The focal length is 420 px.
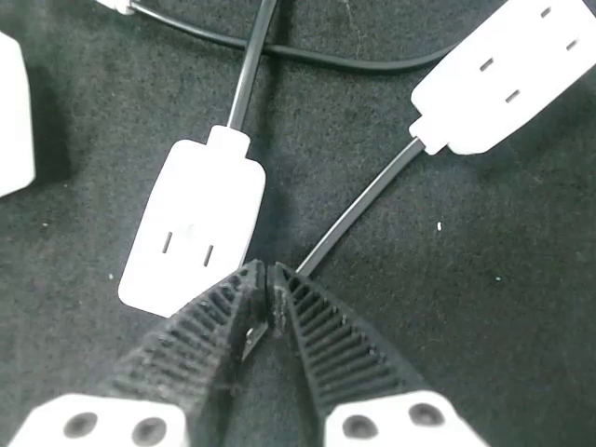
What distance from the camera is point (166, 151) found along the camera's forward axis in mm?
140

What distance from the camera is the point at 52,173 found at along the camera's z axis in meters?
0.14

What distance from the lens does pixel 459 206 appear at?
0.449 feet

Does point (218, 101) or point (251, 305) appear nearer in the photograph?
point (251, 305)

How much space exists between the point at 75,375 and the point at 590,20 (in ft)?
0.61

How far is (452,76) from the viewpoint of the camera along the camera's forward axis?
12.2cm

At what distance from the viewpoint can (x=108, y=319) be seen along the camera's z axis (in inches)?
5.36

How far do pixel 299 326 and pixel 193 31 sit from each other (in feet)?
0.34

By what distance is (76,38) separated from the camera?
0.14 m

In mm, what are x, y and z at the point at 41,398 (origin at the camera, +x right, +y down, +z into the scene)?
(-80, 57, 134)

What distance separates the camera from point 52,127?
0.14m

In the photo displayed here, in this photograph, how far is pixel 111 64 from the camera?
0.468 feet

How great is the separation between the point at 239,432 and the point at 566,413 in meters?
0.10

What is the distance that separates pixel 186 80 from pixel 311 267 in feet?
0.25

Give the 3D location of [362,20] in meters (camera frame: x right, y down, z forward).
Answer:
(0.024, -0.066, 0.143)

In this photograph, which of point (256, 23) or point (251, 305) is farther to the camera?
point (256, 23)

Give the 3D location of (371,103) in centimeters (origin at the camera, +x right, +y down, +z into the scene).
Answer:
(2.6, -3.8, 14.0)

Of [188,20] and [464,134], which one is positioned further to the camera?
[188,20]

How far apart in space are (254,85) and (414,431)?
11.2 cm

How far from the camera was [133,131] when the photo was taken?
14.1 centimetres

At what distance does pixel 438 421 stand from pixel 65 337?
11.6 centimetres
